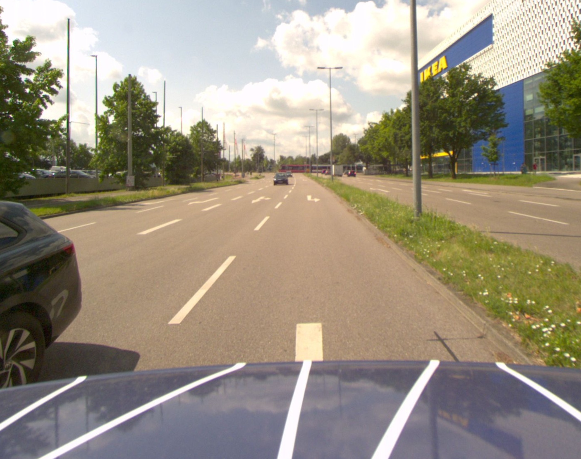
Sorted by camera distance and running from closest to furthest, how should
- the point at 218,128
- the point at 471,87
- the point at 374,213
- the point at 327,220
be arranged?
the point at 374,213 → the point at 327,220 → the point at 471,87 → the point at 218,128

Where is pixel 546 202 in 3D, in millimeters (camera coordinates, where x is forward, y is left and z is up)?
(18103, -12695, 1319)

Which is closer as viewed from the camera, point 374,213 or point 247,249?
point 247,249

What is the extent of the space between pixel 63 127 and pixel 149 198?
6189 mm

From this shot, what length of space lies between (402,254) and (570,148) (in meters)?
85.4

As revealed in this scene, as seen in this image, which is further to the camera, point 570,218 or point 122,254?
point 570,218

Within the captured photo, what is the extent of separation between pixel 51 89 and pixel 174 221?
13215 millimetres

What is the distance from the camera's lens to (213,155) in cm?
5971

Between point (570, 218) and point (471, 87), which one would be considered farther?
point (471, 87)

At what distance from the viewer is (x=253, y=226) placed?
1159cm

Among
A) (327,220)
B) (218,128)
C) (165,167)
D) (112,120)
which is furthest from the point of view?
(218,128)

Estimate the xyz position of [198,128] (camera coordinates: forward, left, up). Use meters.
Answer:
(59.79, 14.83, 16.41)

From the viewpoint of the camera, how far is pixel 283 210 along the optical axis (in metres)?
16.0

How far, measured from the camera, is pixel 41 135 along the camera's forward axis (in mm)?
19559

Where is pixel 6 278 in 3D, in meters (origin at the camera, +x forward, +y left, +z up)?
(2.76, 1.94, -0.31)

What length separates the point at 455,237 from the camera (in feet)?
25.9

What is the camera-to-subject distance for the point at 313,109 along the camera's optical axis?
208 ft

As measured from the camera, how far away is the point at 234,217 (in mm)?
13794

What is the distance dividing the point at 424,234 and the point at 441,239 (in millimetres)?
329

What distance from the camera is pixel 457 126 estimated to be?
44062mm

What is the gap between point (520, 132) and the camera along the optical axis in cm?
5876

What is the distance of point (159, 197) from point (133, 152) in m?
10.3

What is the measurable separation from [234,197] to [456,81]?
3490cm
